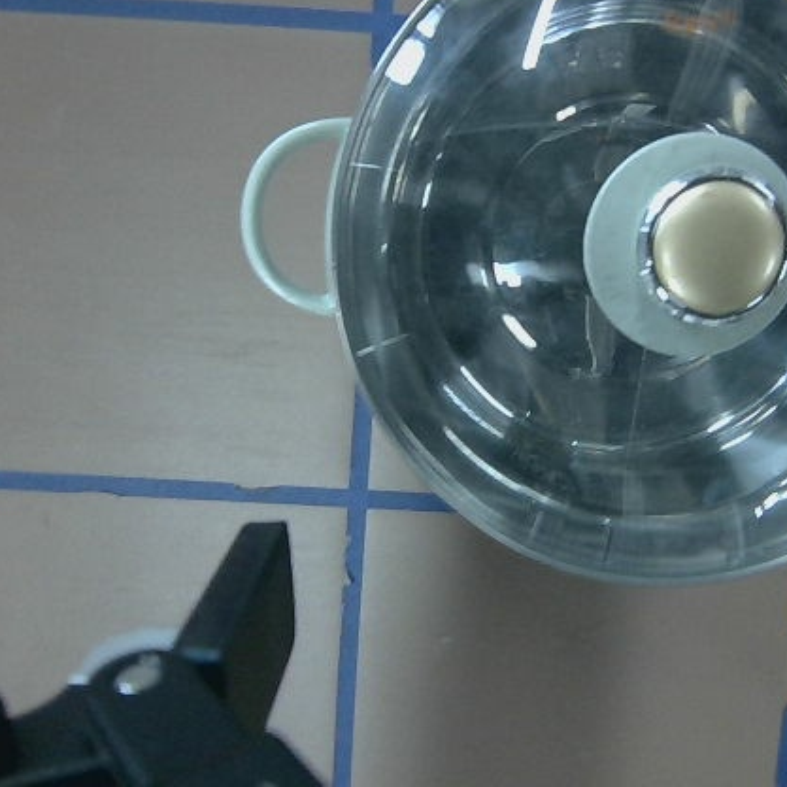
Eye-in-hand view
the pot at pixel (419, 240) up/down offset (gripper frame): 1.4 inches up.
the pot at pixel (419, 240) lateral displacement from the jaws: 1.7 inches left.
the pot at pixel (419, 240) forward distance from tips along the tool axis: 7.6 inches.
